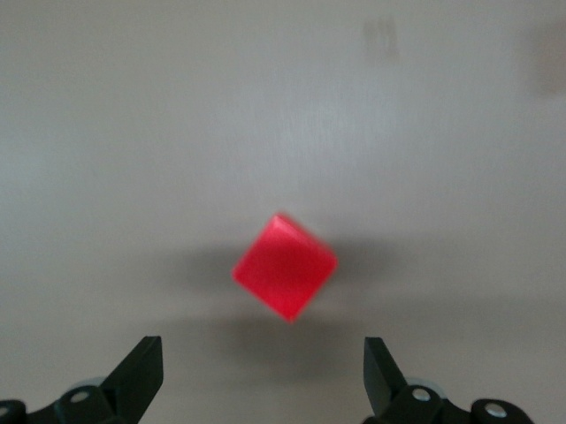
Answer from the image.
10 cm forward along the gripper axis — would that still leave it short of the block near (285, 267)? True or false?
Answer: false
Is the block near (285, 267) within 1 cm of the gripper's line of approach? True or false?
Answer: false
